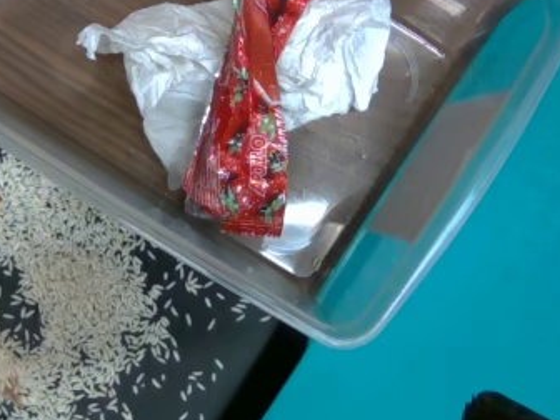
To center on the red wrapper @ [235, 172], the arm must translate right.
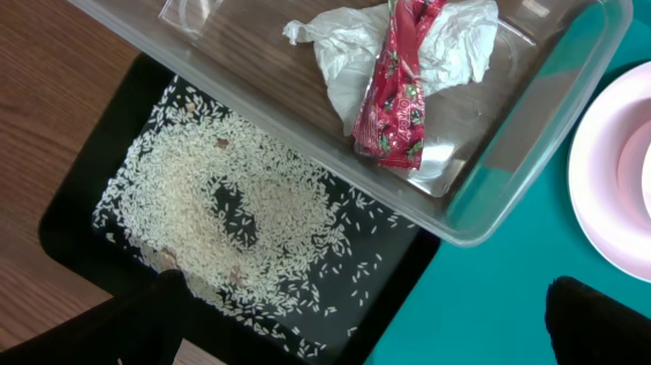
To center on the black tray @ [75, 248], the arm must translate left.
